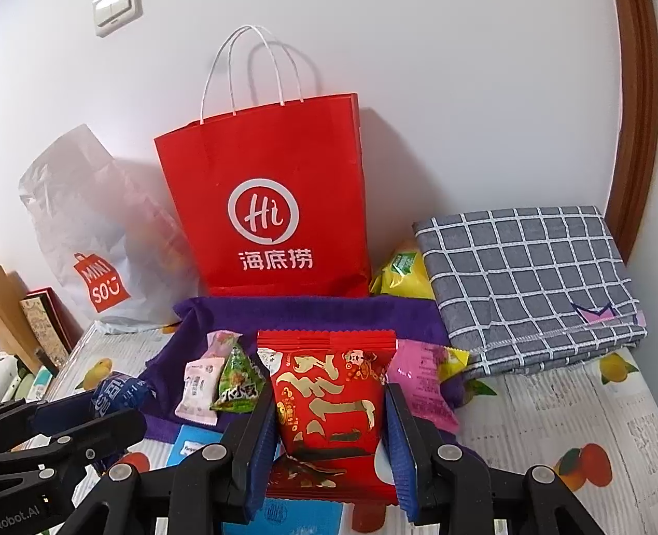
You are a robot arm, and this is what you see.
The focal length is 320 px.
**Question:** What depth does the camera see the spot at pixel <120, 439> at? I need it in millimetres.
**Answer:** 110 mm from the camera.

**Question:** How far away from the viewer does the spot at pixel <511, 166> sit? I need it in millimetres.
**Answer:** 408 mm.

**Question:** How far from the camera would you say the spot at pixel <182, 237> is? I need it in millimetres.
**Answer:** Looks like 439 mm.

**Question:** Distance of the spot at pixel <228, 256> from the lens? I need it in millimetres.
**Answer:** That's 396 mm.

**Question:** In three-dimensional space, how far apart are the spot at pixel <228, 256> and the spot at pixel <316, 103>? I need it in millimetres.
**Answer:** Best guess: 217 mm.

**Question:** Measure the straight-line distance from the spot at pixel <344, 103> to the spot at pixel <120, 439>. I need it in millimetres.
**Answer:** They're about 318 mm apart.

